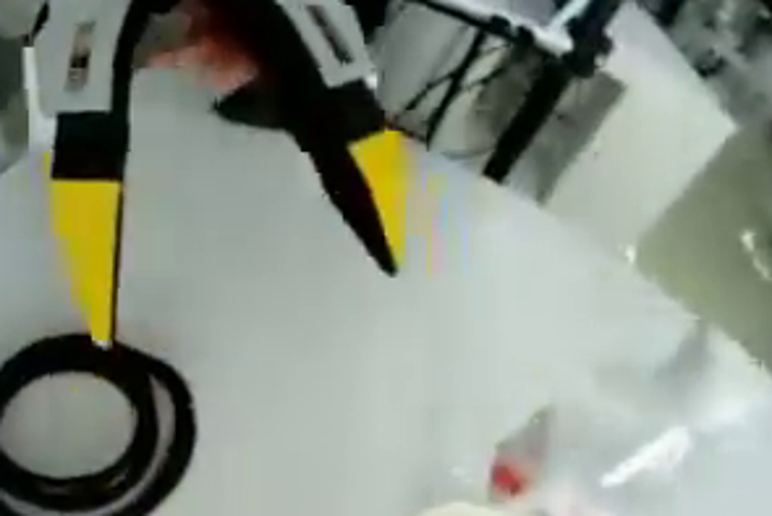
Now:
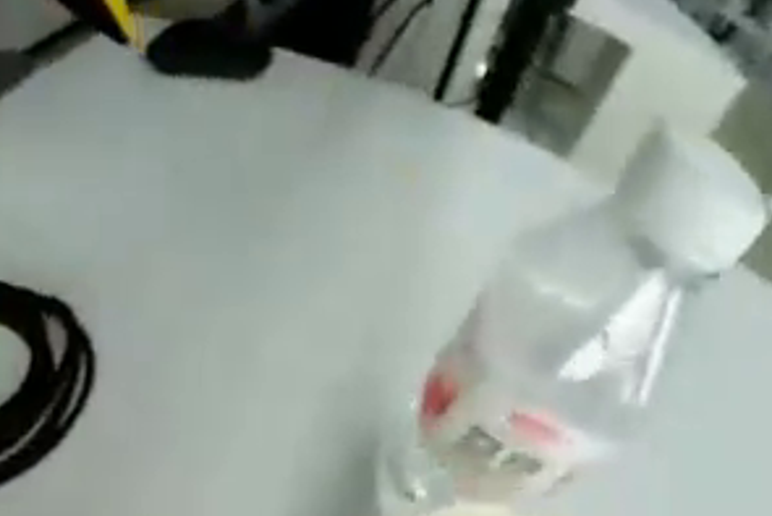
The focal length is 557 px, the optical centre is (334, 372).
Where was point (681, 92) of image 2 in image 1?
[671, 136]
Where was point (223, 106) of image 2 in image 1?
[282, 162]
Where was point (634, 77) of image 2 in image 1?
[626, 114]
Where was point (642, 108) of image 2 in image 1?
[631, 148]
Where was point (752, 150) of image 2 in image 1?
[730, 187]
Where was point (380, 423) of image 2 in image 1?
[433, 481]
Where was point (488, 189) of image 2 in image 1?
[513, 263]
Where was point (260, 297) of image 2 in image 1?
[332, 365]
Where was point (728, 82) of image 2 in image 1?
[717, 122]
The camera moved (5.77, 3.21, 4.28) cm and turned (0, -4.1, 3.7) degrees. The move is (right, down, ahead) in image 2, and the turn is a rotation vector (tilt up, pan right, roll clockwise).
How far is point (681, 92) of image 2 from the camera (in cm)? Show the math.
In image 1: (671, 136)
Lens distortion: too large to triangulate
Depth ≈ 132.9 cm
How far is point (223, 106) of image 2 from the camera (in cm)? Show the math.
In image 1: (282, 162)
Lens distortion: too large to triangulate
Depth ≈ 35.8 cm
